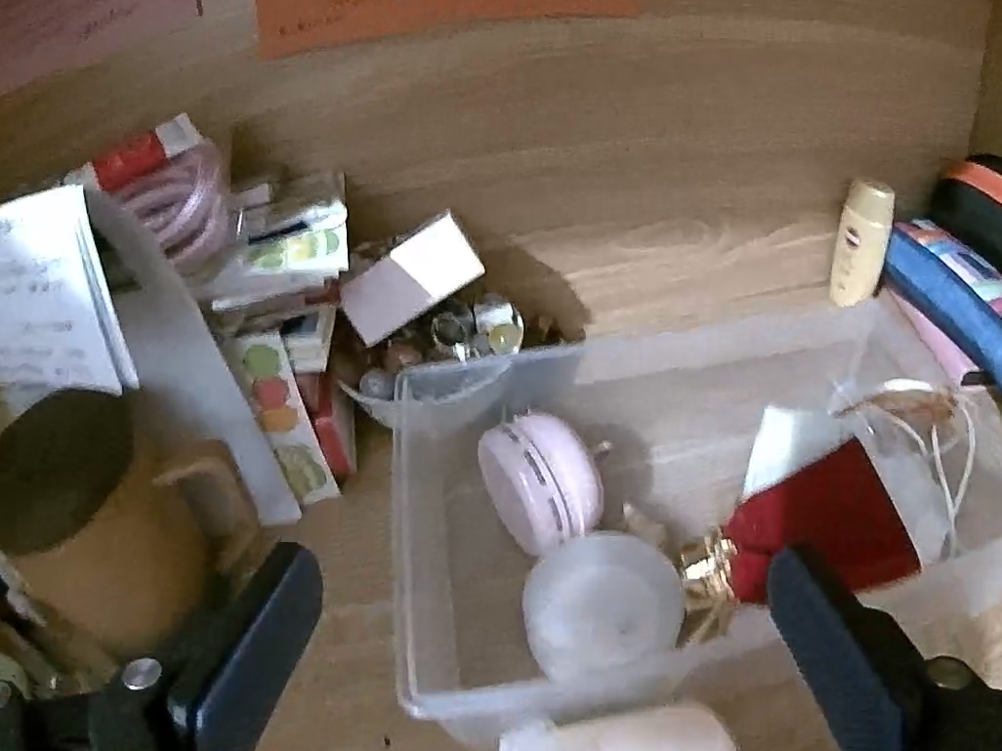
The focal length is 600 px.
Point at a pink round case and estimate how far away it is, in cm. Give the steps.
Location: (538, 469)
Endpoints: (513, 418), (570, 538)
Span in the image = √((570 - 513)² + (538 - 418)²) = 133 px
Real span ≈ 5.7 cm
Distance from the camera = focal length · real span / span in the image = 600 · 5.7 / 133 = 25.7 cm
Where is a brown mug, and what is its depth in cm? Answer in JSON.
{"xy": [94, 521], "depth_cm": 17.1}
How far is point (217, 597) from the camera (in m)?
0.246
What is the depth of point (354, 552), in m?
0.286
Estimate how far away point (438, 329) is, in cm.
30.8
